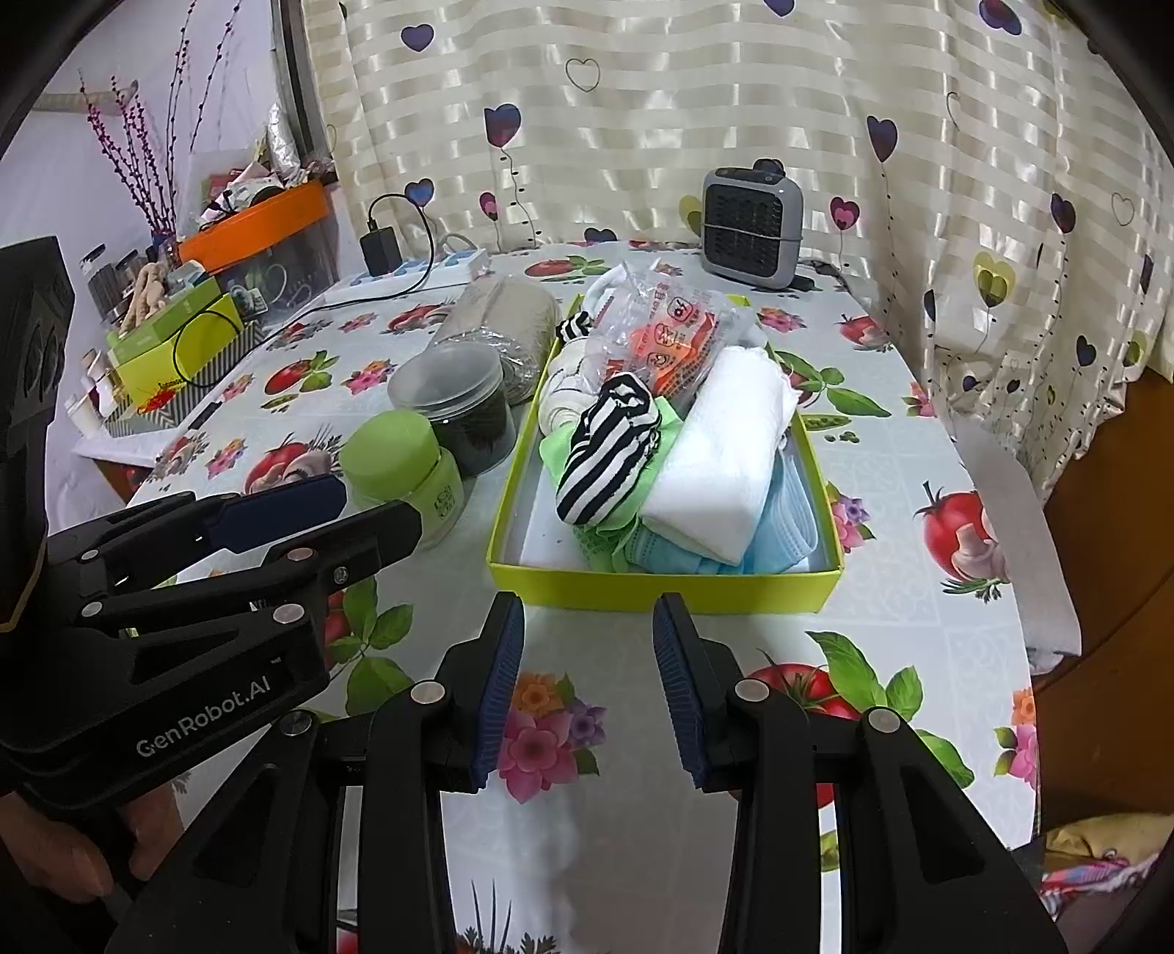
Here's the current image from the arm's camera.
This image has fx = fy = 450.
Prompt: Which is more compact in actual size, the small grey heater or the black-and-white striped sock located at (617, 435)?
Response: the black-and-white striped sock

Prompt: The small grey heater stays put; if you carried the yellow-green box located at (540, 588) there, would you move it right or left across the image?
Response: right

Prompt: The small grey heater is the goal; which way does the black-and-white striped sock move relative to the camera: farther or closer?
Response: farther

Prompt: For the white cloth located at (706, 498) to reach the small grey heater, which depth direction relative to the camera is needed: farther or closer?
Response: farther

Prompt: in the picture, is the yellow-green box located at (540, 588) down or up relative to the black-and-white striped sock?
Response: down

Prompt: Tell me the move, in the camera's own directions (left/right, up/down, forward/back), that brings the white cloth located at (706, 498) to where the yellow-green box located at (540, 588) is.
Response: left by 6.9 centimetres, down by 3.8 centimetres and forward by 0.7 centimetres

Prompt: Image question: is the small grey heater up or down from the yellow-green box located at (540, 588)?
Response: up

